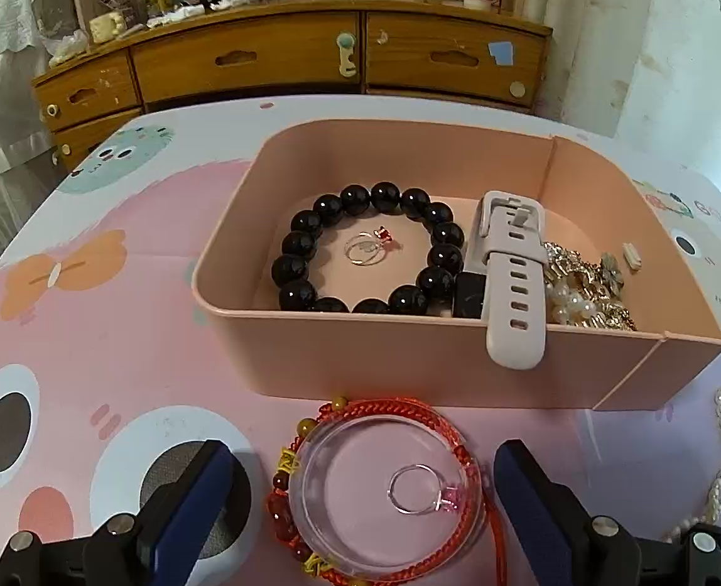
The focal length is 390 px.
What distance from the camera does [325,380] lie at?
0.119 metres

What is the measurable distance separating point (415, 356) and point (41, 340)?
0.184 m

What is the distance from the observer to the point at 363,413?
0.122 meters

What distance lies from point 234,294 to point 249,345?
30mm

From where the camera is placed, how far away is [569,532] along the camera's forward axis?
61mm

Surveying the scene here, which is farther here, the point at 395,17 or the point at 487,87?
the point at 487,87

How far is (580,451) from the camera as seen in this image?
11.4 cm

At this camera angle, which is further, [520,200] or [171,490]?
[520,200]

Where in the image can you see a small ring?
(367, 249)

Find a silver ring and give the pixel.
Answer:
(421, 491)

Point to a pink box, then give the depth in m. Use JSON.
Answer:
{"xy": [574, 387], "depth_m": 0.113}

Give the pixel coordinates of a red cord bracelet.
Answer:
[399, 406]

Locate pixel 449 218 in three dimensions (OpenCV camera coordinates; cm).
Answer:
(4.2, -3.6, 17.8)

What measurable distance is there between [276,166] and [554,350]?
13.8 cm

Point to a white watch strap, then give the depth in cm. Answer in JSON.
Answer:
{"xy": [512, 290], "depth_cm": 9.5}

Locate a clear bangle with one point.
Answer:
(317, 485)

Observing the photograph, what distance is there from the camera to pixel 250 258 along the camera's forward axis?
0.478ft

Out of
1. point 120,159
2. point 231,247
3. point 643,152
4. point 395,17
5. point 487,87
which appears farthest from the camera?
point 487,87

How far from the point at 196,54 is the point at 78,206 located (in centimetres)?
59.2

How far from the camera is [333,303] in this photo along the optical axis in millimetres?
142

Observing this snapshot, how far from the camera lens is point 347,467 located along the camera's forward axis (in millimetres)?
113

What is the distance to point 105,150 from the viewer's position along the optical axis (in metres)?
0.296

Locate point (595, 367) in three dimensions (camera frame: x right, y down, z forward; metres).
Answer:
(0.073, 0.021, 0.103)
